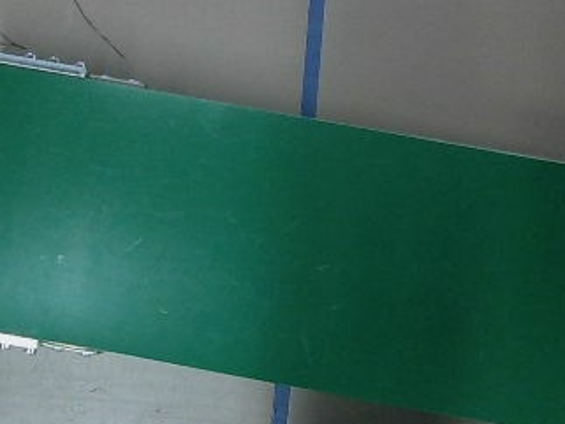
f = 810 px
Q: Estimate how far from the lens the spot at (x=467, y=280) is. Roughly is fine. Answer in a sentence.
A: I'd estimate 46 cm.
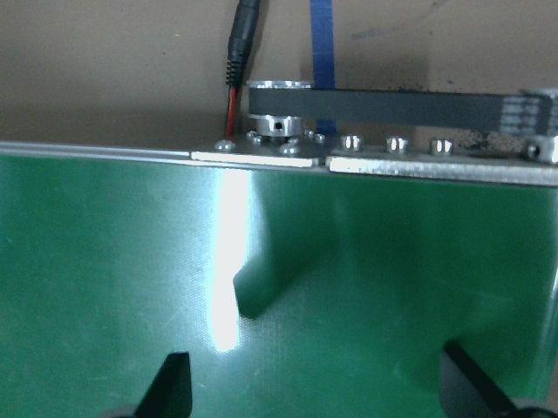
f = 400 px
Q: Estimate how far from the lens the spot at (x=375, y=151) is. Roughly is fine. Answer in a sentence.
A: I'd estimate 13 cm.
